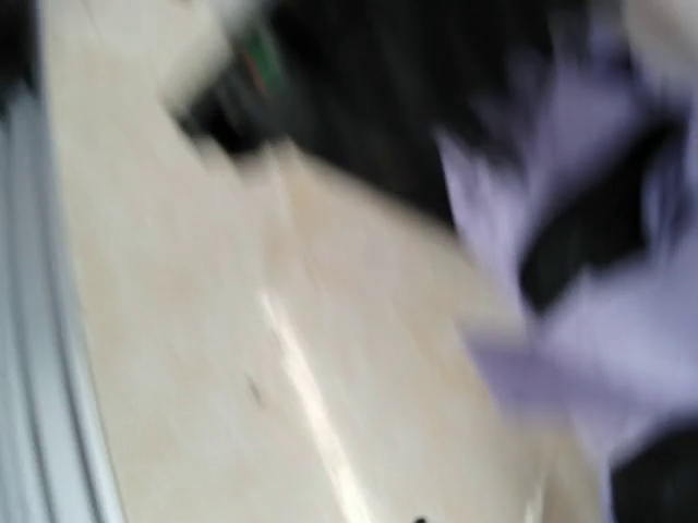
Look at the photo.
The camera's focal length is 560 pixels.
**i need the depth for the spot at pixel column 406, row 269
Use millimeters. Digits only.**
195

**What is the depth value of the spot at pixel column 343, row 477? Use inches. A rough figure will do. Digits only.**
7

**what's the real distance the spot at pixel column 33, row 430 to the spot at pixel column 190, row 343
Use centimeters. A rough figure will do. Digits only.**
10

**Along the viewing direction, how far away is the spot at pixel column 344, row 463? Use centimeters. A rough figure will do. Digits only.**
18

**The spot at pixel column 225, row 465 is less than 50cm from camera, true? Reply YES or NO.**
YES

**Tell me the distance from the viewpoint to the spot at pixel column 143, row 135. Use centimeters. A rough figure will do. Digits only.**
28

